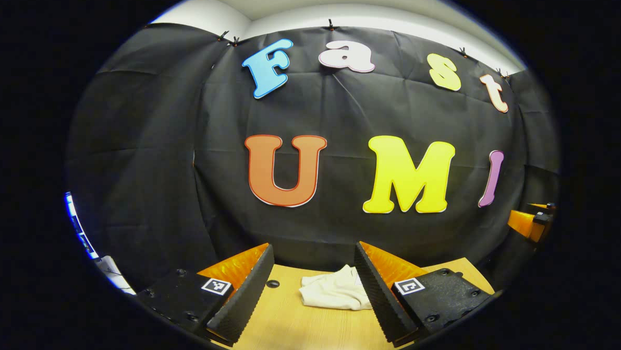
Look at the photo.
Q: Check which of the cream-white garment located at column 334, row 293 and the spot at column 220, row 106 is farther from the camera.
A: The spot at column 220, row 106
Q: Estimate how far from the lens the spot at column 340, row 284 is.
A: Roughly 382 millimetres
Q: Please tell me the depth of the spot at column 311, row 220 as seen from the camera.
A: Roughly 627 millimetres
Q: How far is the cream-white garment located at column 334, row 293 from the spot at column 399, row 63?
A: Roughly 1012 millimetres
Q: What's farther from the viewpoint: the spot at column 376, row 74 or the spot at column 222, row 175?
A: The spot at column 222, row 175
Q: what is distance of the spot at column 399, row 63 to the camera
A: Roughly 513 millimetres
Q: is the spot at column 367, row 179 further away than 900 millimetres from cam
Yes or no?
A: No
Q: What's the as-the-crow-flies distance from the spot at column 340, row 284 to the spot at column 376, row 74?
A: Roughly 872 millimetres
